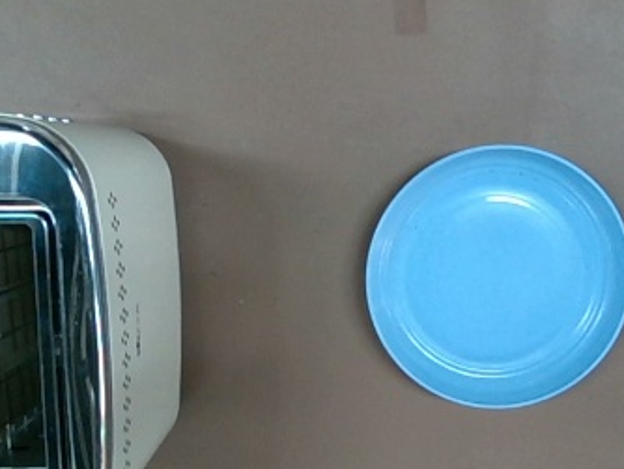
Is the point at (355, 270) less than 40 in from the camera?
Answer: Yes
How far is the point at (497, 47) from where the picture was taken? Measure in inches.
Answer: 20.9 in
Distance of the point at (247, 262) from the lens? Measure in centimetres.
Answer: 56.1 cm
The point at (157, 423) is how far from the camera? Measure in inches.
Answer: 19.3 in
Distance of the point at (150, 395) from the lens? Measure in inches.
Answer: 18.4 in
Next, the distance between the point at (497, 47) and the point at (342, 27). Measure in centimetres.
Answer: 11.5 cm
